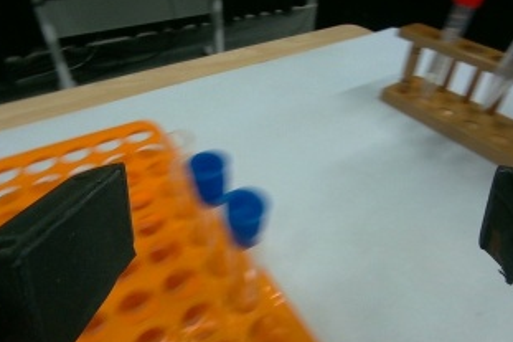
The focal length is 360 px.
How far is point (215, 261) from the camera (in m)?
0.192
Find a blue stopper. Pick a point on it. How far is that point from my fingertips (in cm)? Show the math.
Where the fingertips would meet: at (302, 187), depth ≈ 11.4 cm
Blue stopper: at (244, 199), depth ≈ 13.1 cm
Ahead = object depth - fingertip depth = 13.1 - 11.4 = 1.7 cm
Right of the fingertips ≈ -2.0 cm
Down from the fingertips ≈ 0.5 cm
Straight-line distance = √(ahead² + right² + down²) = √(1.7² + (-2.0)² + 0.5²) = 2.7 cm
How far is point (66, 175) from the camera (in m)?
0.237
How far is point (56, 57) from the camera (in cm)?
149.5
